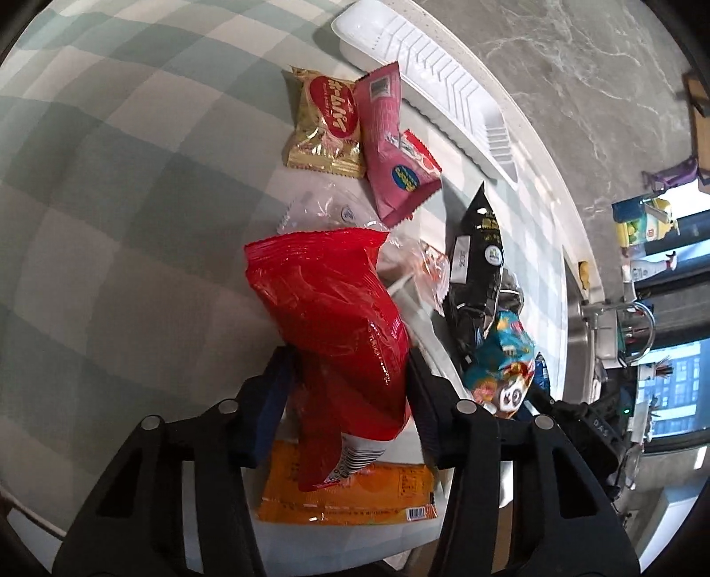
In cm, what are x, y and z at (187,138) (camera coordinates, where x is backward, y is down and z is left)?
(-12.3, -8.5, 9.2)

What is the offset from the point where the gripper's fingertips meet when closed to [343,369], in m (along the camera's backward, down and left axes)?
(0.037, -0.005, 0.001)

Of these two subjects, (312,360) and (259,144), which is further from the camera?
(259,144)

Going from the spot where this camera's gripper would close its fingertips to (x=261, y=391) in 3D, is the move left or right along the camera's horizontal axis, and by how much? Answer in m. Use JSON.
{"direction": "left", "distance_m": 0.027}

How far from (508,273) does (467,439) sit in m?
0.197

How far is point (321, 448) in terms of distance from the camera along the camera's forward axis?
9.9 cm

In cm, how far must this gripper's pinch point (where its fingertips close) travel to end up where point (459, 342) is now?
9.5

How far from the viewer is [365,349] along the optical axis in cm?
8.9

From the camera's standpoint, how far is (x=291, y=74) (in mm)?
167

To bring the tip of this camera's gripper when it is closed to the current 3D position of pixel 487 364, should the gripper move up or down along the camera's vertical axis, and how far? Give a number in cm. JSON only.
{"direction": "down", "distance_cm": 2.5}

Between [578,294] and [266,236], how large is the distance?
41.73 inches

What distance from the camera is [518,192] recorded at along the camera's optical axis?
36.3 cm

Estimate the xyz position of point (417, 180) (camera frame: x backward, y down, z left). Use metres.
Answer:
(-0.162, -0.066, -0.045)

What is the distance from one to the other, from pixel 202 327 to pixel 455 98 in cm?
41.6

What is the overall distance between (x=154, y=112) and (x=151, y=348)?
0.137 meters

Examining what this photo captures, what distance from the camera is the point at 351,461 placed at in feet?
0.301

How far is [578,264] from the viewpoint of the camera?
66.5cm

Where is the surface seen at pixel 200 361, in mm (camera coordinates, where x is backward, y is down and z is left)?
(-116, 38, 71)

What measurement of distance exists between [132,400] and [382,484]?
5.76 inches

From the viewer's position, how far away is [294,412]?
0.432 feet

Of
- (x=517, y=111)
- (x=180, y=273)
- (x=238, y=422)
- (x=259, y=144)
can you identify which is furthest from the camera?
(x=517, y=111)

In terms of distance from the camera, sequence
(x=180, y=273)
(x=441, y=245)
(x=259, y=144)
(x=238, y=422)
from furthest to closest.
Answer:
(x=441, y=245) → (x=259, y=144) → (x=180, y=273) → (x=238, y=422)

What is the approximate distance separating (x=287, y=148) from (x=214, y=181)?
0.175 feet

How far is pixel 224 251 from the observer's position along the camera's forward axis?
0.131 m

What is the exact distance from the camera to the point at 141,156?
0.108m

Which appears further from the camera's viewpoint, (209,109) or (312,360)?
(209,109)

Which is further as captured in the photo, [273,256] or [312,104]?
[312,104]
